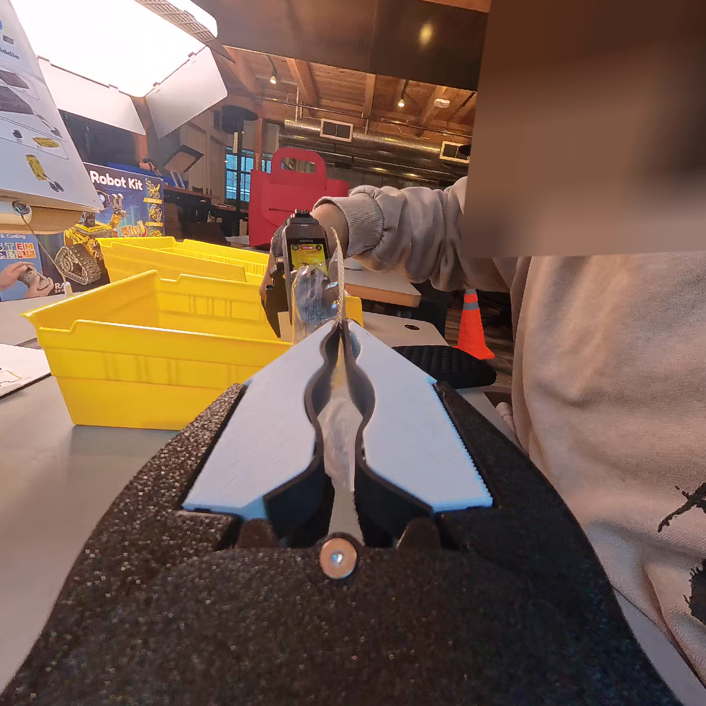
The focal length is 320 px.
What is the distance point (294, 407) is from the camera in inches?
3.43

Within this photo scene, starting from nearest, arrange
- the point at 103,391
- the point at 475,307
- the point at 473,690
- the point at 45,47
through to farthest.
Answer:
the point at 473,690 < the point at 103,391 < the point at 45,47 < the point at 475,307

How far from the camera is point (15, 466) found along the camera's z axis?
0.224m

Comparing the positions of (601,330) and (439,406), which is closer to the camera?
(439,406)

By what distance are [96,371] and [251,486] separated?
0.789 ft

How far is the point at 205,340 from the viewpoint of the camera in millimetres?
235

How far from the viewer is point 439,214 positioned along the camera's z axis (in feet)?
1.440

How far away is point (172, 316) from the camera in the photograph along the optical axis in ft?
1.398

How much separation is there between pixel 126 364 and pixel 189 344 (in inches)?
1.97

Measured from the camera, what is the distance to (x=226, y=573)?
1.95 inches

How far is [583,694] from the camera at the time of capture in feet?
0.129

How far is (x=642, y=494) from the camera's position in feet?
0.734

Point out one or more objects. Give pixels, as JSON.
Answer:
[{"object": "clear crinkled plastic bag", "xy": [317, 289]}]

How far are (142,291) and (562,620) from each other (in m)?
0.455

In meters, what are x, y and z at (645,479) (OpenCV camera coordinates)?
(0.204, 0.088, 0.225)

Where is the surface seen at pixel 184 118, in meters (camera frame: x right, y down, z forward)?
(-0.326, -0.452, 0.614)

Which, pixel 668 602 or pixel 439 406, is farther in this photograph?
pixel 668 602

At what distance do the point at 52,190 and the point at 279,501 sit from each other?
39.4 cm
